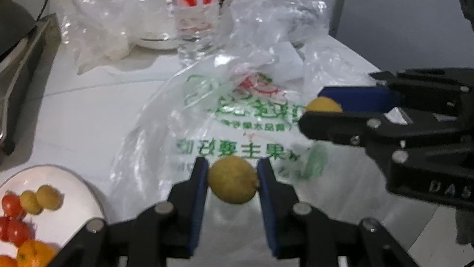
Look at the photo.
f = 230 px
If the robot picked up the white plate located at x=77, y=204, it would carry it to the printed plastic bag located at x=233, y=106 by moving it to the right in the frame.
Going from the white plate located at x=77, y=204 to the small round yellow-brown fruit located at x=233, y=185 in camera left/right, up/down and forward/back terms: 5.8 inches right, 2.2 inches up and 2.6 inches back.
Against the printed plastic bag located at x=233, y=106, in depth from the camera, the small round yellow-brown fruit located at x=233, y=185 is closer.
